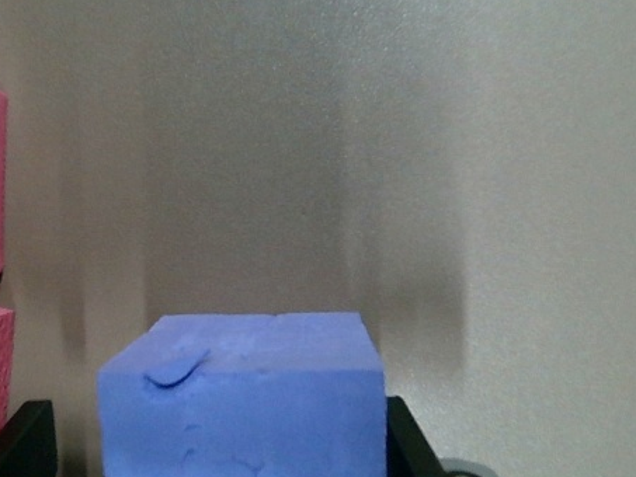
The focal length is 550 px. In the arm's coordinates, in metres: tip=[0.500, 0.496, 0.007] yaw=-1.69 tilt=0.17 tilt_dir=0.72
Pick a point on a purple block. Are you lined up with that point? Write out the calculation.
Purple block: at (243, 421)
Where the gripper would land: (215, 404)
Error right in the picture ~ 0.017 m
Error up in the picture ~ 0.018 m, after correcting for the viewing angle (in raw pixels, the point is below the landing spot)
Picture right, in the arm's axes = (cos(yaw), sin(yaw)) = (cos(-1.69), sin(-1.69)) = (-0.119, -0.993)
Picture up, in the arm's axes = (-sin(yaw), cos(yaw)) = (0.993, -0.119)
Move = error right * picture right + error up * picture up = 0.017 * (-0.119, -0.993) + 0.018 * (0.993, -0.119) = (0.016, -0.019) m
Goal = tip + move = (0.500, 0.496) + (0.016, -0.019) = (0.516, 0.477) m
Distance to move = sqrt(0.016**2 + (-0.019)**2) = 0.025 m
Lined up (within 0.02 m)? 0.025 >= 0.02, so no
